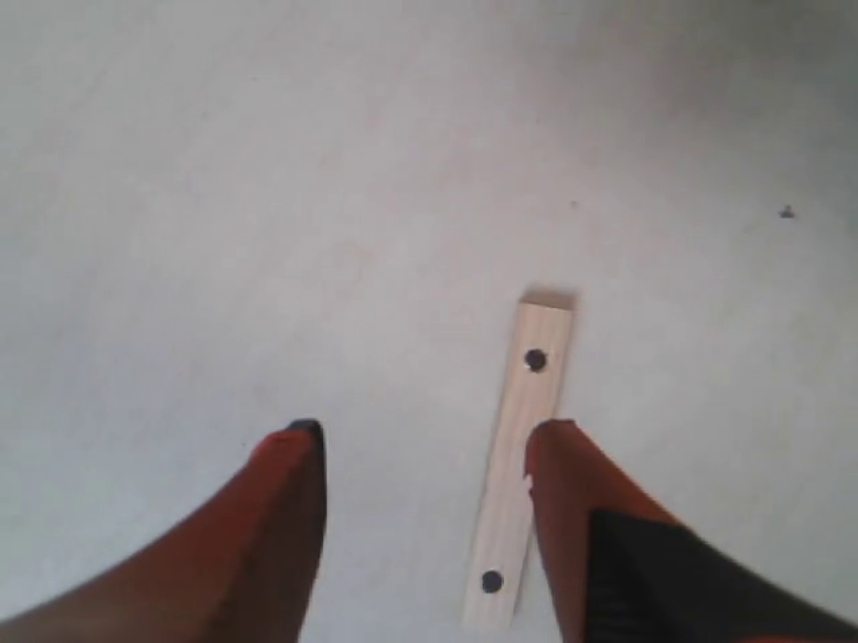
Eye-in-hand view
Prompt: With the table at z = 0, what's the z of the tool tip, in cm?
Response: Approx. 10.2 centimetres

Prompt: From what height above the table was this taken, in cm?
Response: Approx. 22.0 centimetres

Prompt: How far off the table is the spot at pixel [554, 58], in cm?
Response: Approx. 0.0 centimetres

